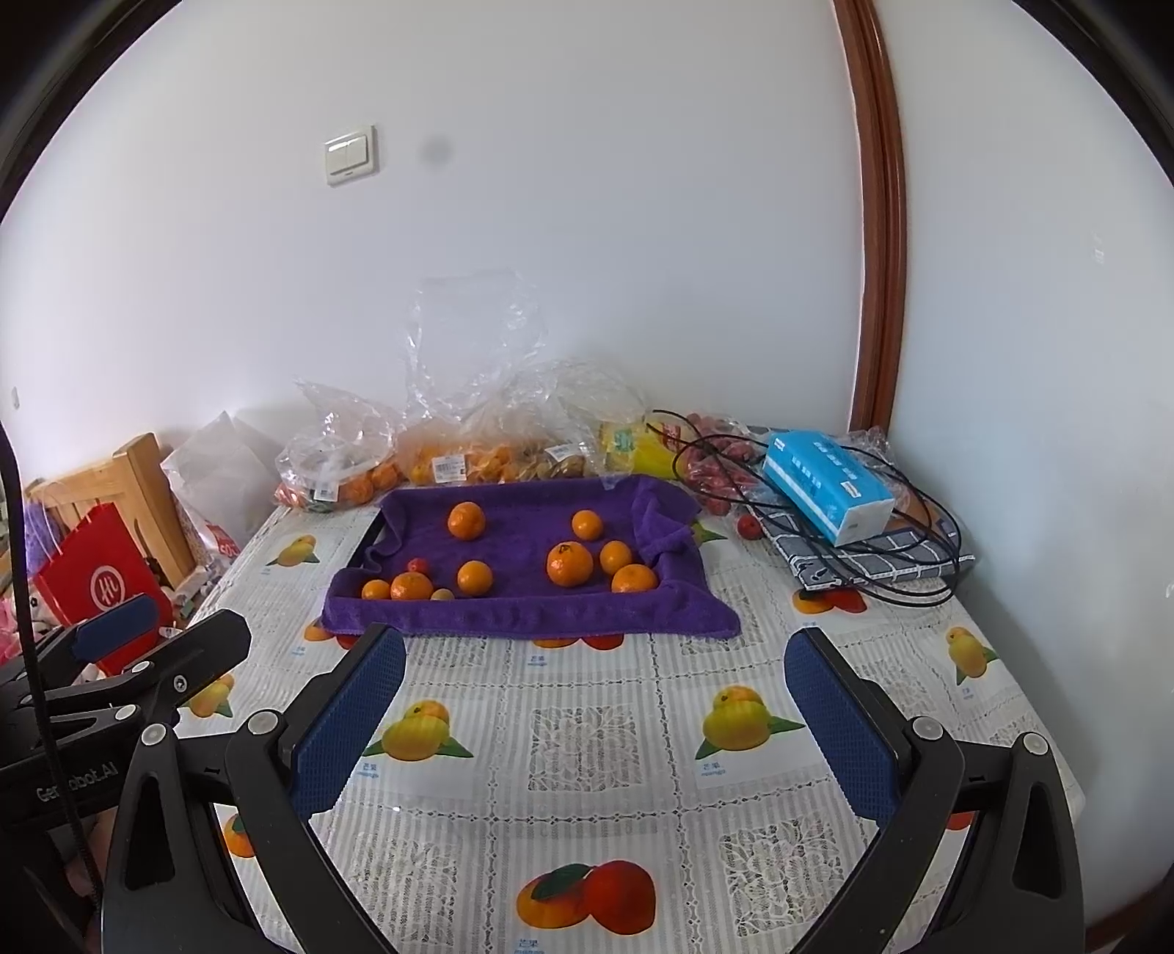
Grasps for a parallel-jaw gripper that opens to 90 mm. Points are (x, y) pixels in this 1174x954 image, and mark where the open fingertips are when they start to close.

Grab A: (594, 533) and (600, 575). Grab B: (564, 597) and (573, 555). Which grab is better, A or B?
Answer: B

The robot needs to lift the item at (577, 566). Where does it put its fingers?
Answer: [[541, 576], [599, 571]]

